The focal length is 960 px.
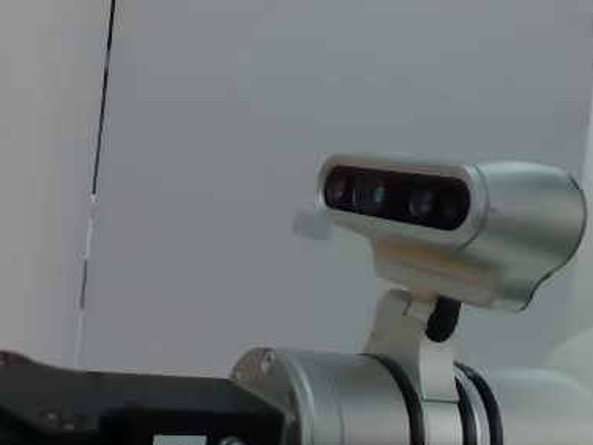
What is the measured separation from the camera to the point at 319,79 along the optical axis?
0.808 metres

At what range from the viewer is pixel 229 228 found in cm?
81.9

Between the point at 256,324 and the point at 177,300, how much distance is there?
0.074m

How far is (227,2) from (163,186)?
0.544 feet

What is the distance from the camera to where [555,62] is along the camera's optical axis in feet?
2.541

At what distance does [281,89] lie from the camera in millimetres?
814

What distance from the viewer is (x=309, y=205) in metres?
0.805

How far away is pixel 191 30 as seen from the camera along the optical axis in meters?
0.831

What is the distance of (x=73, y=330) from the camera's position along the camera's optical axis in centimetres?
83.9

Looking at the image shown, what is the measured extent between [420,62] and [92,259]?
0.326m

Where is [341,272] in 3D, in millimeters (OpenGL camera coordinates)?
(37, -41, -798)

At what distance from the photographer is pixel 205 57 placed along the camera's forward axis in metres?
0.828

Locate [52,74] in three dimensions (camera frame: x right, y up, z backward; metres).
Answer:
(-0.195, 0.119, -0.763)

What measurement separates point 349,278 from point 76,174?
0.817ft

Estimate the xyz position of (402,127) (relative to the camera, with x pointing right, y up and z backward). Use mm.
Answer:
(85, 77, -793)

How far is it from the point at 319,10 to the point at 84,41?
198 mm

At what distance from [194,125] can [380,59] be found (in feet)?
0.540

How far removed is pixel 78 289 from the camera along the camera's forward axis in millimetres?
838
